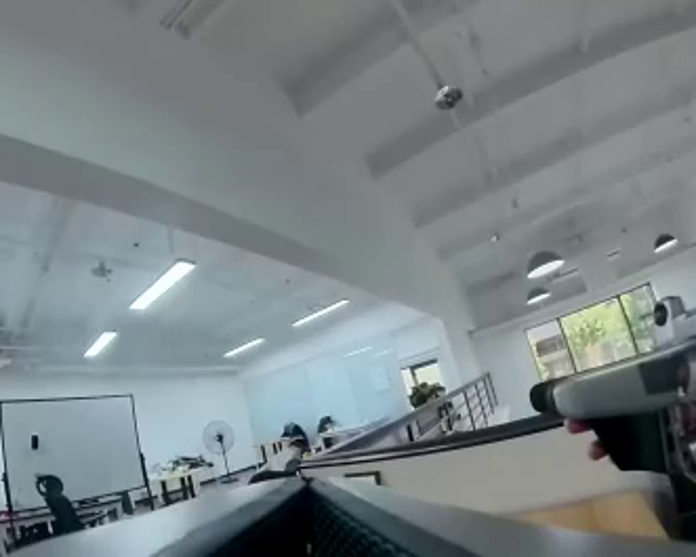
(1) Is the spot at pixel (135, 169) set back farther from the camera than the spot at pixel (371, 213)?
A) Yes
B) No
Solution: B)
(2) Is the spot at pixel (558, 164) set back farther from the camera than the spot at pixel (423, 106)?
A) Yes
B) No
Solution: A)
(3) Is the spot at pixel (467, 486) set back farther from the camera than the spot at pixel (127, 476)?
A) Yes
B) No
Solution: B)
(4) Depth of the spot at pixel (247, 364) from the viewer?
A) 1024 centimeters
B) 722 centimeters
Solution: B)
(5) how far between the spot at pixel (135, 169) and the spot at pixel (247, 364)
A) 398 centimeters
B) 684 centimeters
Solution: B)
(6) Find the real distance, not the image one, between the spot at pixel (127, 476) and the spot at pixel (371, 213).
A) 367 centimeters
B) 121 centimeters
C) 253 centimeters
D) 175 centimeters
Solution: A)
